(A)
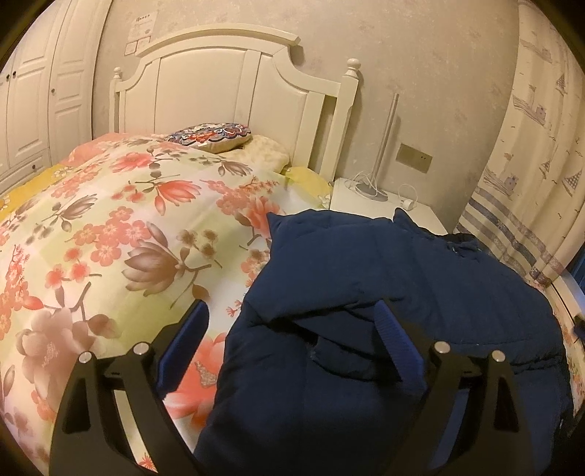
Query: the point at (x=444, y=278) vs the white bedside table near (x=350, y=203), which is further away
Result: the white bedside table near (x=350, y=203)
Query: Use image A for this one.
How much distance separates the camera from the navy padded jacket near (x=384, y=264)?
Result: 17.5 centimetres
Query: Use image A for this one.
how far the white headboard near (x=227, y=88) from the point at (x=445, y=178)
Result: 113.5 centimetres
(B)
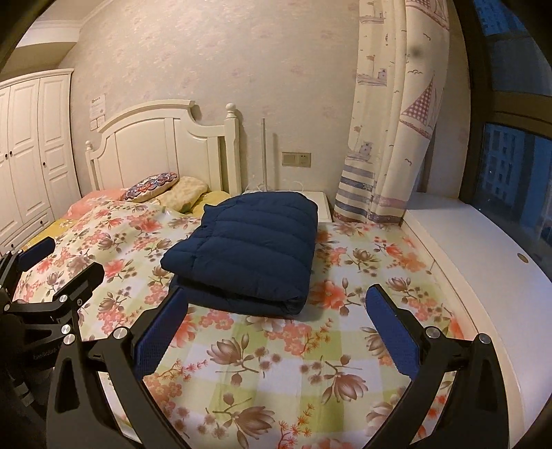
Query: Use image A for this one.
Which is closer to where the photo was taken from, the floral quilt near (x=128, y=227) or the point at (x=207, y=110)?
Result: the floral quilt near (x=128, y=227)
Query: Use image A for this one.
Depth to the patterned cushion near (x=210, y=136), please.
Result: 68.0 centimetres
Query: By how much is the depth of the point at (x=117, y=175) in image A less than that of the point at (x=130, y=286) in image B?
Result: 15.6 centimetres
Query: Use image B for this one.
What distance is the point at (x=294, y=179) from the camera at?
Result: 126.4 centimetres
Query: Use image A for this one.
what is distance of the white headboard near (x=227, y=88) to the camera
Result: 85.4 centimetres
